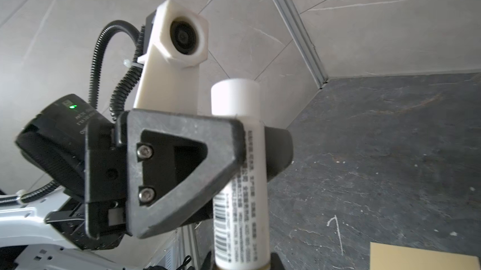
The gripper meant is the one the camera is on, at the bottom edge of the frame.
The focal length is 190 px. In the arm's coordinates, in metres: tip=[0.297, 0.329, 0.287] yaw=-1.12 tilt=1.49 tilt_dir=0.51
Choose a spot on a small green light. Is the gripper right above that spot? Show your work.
Small green light: pixel (73, 106)
Going straight down, the gripper lands at: (242, 260)
Offset right in the picture ≈ -0.091 m
Offset up in the picture ≈ 0.104 m
Picture right, in the arm's axes = (cos(yaw), sin(yaw)) = (cos(-1.12), sin(-1.12)) = (0.436, -0.900)
Picture up, in the arm's axes = (-sin(yaw), cos(yaw)) = (0.900, 0.436)
Move = offset right × picture right + offset up × picture up = -0.091 × (0.436, -0.900) + 0.104 × (0.900, 0.436) = (0.054, 0.127) m
Goal = tip + move = (0.297, 0.329) + (0.054, 0.127) = (0.351, 0.456) m
Length of the move = √(0.054² + 0.127²) = 0.138 m
Lined up (within 0.02 m)? 0.138 ≥ 0.02, so no
